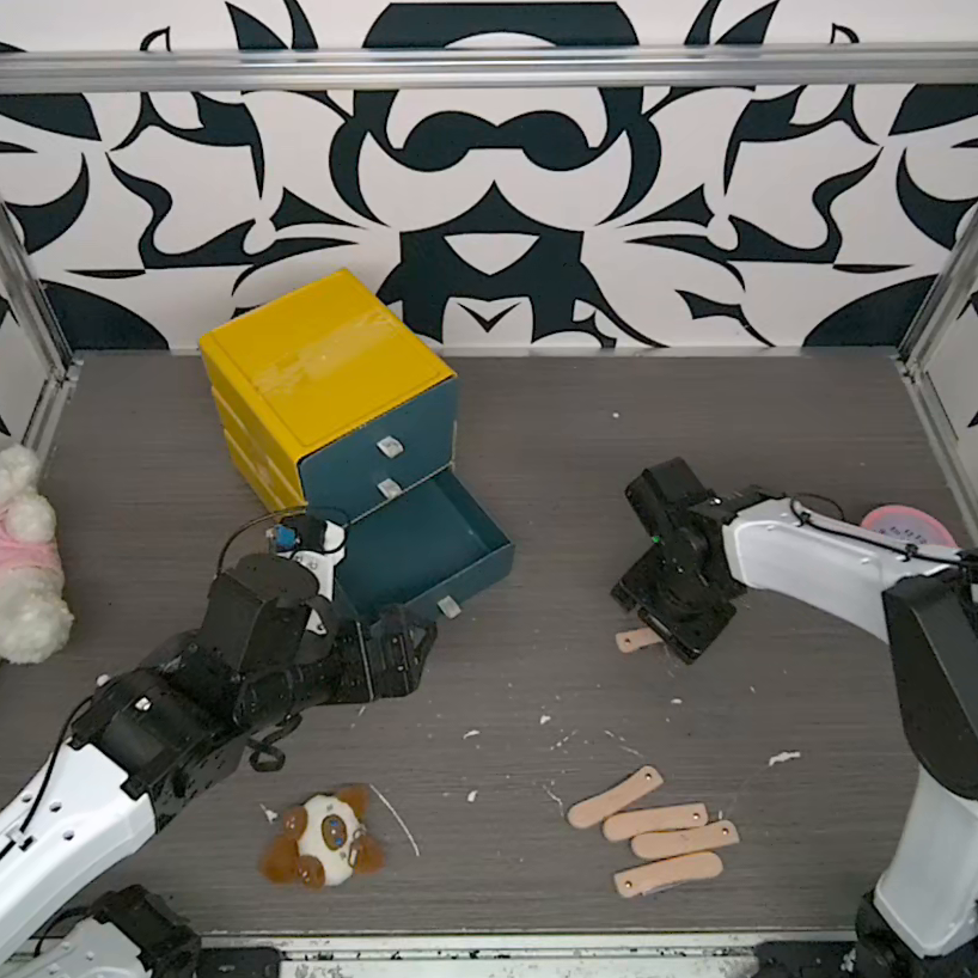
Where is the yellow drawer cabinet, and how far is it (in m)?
(288, 385), 0.857 m
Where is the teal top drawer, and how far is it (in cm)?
(365, 451), 86.6 cm
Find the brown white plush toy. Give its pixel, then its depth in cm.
(322, 841), 80.2 cm
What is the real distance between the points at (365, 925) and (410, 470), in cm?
44.6
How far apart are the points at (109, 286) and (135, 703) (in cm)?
77.1
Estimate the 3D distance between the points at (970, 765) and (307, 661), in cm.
42.1
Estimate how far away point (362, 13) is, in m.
0.92
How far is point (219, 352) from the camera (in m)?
0.92
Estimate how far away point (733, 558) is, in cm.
69.8
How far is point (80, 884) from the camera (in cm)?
50.2
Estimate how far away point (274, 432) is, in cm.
86.0
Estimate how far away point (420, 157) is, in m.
1.05
